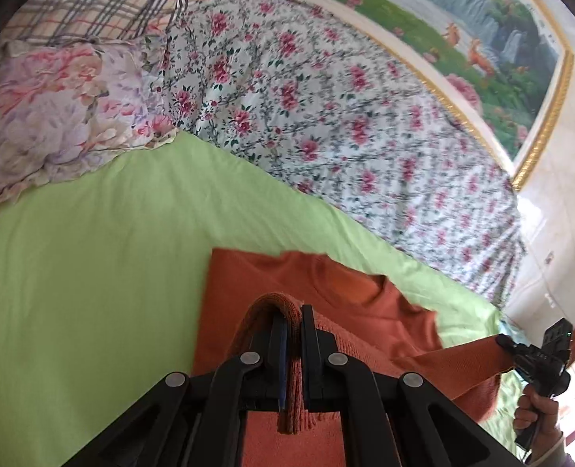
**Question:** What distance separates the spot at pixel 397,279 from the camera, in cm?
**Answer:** 51.2cm

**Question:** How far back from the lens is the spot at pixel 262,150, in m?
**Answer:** 0.515m

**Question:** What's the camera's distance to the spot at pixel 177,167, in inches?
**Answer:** 15.8in

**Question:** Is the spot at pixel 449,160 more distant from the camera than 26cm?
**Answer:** yes

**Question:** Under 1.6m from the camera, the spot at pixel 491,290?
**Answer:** yes

